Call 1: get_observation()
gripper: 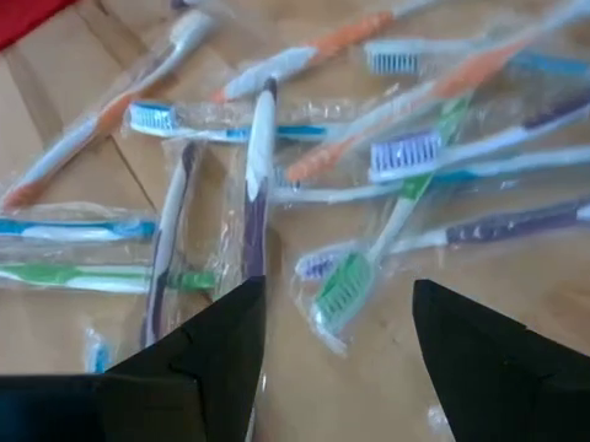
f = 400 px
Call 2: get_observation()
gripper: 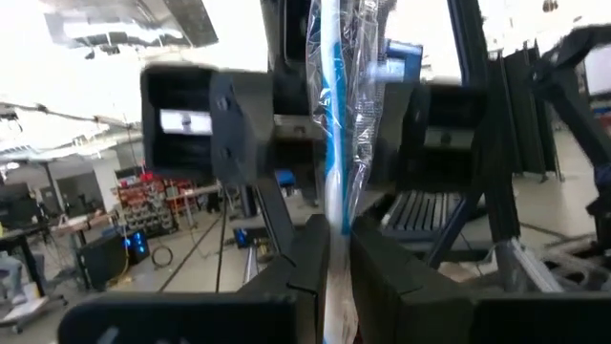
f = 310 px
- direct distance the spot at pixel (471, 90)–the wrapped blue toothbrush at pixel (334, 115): 10.0 cm
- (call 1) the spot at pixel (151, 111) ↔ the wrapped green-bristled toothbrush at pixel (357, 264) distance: 15.7 cm
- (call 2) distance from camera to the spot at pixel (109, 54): 373.6 cm
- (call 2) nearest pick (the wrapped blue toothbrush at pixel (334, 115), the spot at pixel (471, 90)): the wrapped blue toothbrush at pixel (334, 115)
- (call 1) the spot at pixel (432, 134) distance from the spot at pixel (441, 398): 12.3 cm
